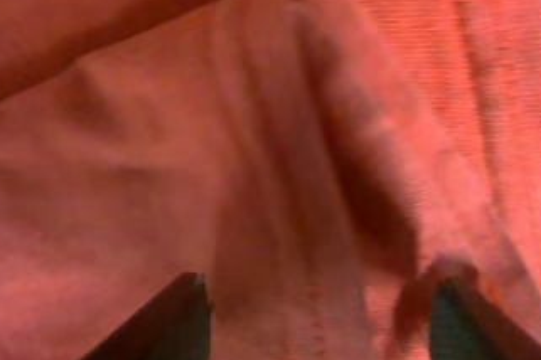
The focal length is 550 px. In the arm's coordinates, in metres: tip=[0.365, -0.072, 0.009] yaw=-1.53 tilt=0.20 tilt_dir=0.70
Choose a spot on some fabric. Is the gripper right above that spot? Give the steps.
Fabric: at (39, 4)
Spot straight below the gripper: (327, 258)
Gap right in the picture ≈ -0.057 m
Gap up in the picture ≈ 0.048 m
Picture right, in the arm's axes = (cos(yaw), sin(yaw)) = (cos(-1.53), sin(-1.53)) = (0.041, -0.999)
Picture up, in the arm's axes = (-sin(yaw), cos(yaw)) = (0.999, 0.041)
Move = gap right × picture right + gap up × picture up = -0.057 × (0.041, -0.999) + 0.048 × (0.999, 0.041) = (0.046, 0.059) m
Goal = tip + move = (0.365, -0.072) + (0.046, 0.059) = (0.411, -0.013) m
Length of the move = √(0.046² + 0.059²) = 0.075 m
Lined up (within 0.02 m)? 0.075 ≥ 0.02, so no
